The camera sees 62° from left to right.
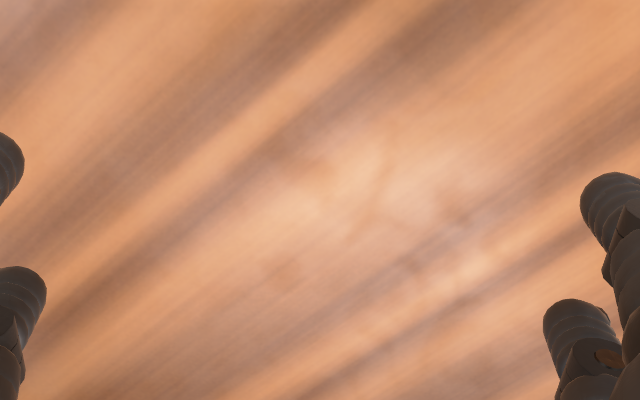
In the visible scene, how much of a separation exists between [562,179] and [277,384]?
15.3 cm

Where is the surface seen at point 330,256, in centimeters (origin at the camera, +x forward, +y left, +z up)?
(21.8, -0.4, -2.3)

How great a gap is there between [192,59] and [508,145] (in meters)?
0.12

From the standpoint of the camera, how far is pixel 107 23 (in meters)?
0.18

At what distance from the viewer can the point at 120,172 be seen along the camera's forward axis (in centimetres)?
20.1

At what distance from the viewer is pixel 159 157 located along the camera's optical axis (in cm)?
19.9

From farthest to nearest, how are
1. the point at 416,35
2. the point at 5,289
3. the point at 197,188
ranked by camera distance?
the point at 197,188, the point at 416,35, the point at 5,289

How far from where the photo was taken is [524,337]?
0.776 ft

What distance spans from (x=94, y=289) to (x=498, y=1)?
19.1 cm

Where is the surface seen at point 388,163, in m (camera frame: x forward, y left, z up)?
(0.200, -0.026, 0.014)

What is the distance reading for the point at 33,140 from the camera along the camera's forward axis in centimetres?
19.6

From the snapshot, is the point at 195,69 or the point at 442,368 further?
the point at 442,368

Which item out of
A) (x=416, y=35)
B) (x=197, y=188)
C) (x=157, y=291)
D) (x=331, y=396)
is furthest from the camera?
(x=331, y=396)

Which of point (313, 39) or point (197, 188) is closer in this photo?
point (313, 39)

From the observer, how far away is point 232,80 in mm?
187

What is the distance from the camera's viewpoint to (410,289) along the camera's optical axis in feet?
0.74

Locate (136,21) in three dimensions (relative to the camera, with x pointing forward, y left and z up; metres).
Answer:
(0.178, 0.061, 0.060)

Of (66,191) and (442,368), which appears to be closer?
(66,191)

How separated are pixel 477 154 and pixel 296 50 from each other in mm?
77

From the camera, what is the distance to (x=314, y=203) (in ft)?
0.68

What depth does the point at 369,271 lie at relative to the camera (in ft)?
0.72

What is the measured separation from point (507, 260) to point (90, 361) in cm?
18.8

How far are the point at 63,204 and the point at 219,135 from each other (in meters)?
0.07
